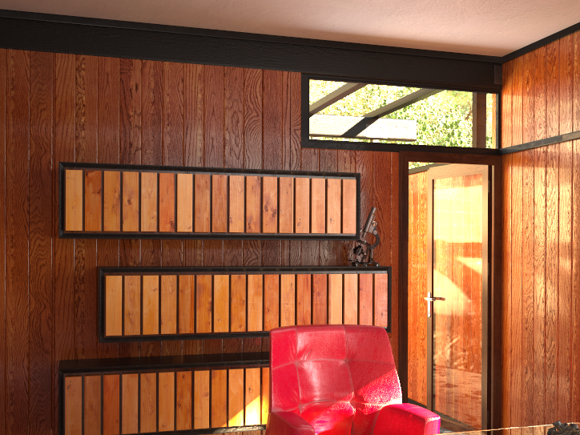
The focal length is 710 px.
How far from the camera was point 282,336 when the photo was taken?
3082 mm

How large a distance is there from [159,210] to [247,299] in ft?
2.23

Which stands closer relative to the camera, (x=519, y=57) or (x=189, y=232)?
(x=189, y=232)

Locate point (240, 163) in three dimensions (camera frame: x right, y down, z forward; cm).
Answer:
(-29, -32, 422)

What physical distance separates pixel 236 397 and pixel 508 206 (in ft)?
7.13

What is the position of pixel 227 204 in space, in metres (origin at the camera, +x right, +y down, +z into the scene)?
(-0.34, -0.07, 3.89)

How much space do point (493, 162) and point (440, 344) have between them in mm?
1399

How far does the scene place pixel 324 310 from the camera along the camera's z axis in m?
4.00

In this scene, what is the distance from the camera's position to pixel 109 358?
3939 mm

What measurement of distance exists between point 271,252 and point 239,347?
594 millimetres

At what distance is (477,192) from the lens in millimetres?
4869

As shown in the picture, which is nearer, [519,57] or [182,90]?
[182,90]

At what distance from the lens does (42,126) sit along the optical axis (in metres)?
3.91

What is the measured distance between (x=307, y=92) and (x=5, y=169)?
1788mm

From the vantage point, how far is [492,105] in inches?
187

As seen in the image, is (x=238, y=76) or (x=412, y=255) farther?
(x=412, y=255)

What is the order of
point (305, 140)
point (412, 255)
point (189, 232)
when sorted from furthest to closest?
point (412, 255) > point (305, 140) > point (189, 232)

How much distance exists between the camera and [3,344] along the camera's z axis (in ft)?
12.5

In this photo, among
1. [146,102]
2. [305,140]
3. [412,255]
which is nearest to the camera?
[146,102]

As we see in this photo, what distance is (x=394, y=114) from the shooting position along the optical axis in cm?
455

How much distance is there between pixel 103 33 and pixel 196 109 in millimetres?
652

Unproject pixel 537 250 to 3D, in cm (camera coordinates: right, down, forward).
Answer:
(152, 20, 434)

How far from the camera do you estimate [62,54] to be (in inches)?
156
